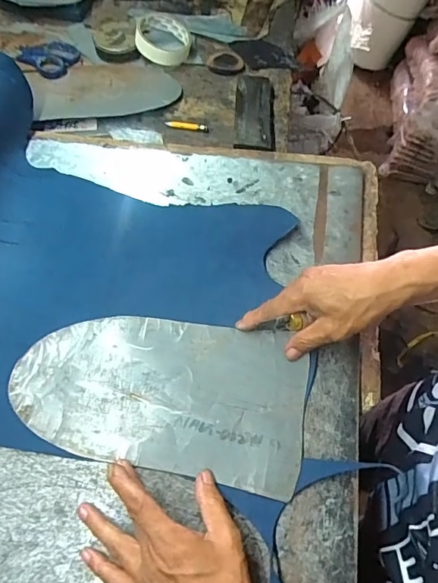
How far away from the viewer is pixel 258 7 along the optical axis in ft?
2.667

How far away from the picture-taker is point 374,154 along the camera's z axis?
1824 mm

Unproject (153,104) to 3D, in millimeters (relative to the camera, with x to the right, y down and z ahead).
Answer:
(-96, -273, 655)

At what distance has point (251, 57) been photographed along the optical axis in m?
0.727

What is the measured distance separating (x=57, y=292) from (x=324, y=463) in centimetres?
33.3

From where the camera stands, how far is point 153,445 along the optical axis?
16.54 inches

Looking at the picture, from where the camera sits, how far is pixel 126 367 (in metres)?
0.452

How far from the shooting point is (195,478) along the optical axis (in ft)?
1.341

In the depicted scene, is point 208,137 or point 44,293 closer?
point 44,293

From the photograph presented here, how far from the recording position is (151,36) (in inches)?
29.25

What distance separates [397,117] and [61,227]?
5.745 ft

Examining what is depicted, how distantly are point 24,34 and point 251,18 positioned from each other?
38.6cm

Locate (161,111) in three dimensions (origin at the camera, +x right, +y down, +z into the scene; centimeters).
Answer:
(-8.3, -26.2, 65.3)

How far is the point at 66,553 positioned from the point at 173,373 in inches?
6.97

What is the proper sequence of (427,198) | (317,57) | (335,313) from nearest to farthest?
1. (335,313)
2. (317,57)
3. (427,198)

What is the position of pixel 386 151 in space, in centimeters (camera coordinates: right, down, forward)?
(68.1, -57.0, 183.2)

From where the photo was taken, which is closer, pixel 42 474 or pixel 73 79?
pixel 42 474

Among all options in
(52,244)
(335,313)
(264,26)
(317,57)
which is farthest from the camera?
(317,57)

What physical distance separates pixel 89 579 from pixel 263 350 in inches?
9.88

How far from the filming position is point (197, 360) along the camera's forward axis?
1.495 ft

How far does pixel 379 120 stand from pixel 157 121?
161.7cm

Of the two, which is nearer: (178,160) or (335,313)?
(335,313)

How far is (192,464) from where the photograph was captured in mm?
415
